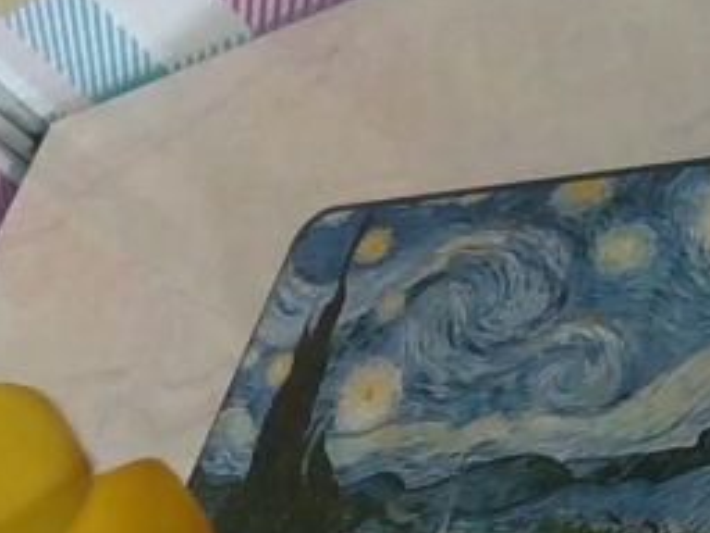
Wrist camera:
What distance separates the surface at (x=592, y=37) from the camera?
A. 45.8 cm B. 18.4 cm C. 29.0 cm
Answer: A
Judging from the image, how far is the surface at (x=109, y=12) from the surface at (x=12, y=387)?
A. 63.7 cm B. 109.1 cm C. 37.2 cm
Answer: A
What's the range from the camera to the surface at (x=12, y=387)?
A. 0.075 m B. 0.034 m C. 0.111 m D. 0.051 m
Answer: C
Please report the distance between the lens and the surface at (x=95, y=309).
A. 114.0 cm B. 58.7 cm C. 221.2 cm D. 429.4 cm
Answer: B
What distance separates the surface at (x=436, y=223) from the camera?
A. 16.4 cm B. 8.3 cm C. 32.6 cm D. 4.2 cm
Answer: C
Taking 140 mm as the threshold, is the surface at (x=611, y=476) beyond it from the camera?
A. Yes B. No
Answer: A
